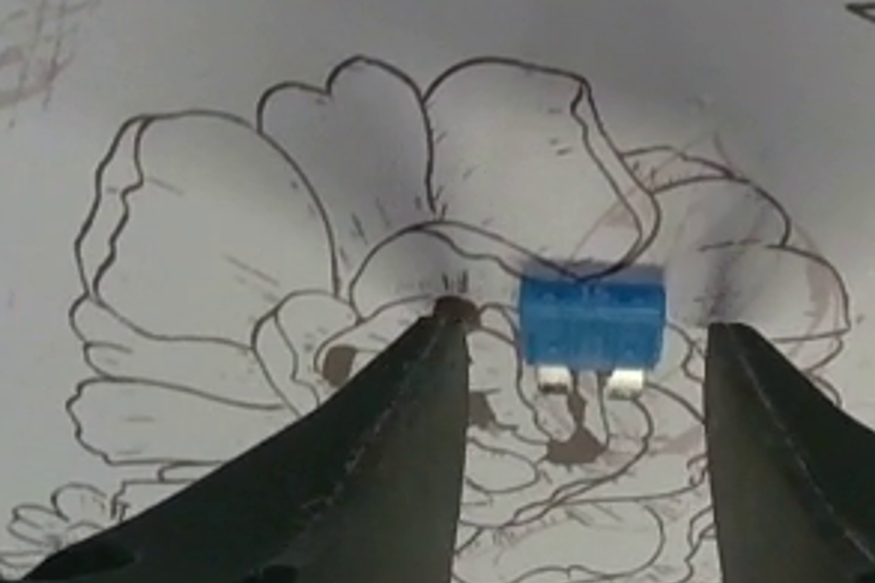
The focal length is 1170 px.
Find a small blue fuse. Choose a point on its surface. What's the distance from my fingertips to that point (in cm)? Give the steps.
Where the fingertips would meet: at (546, 342), depth ≈ 15.0 cm
Small blue fuse: at (592, 318), depth ≈ 15.1 cm
Forward = object depth - fingertip depth = 15.1 - 15.0 = 0.1 cm
Right of the fingertips ≈ 0.6 cm
Down from the fingertips ≈ -0.3 cm
Distance = √(forward² + right² + down²) = √(0.1² + 0.6² + (-0.3)²) = 0.7 cm
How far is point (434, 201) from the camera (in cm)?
14.7
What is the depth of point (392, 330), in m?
0.158
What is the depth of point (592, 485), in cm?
17.4
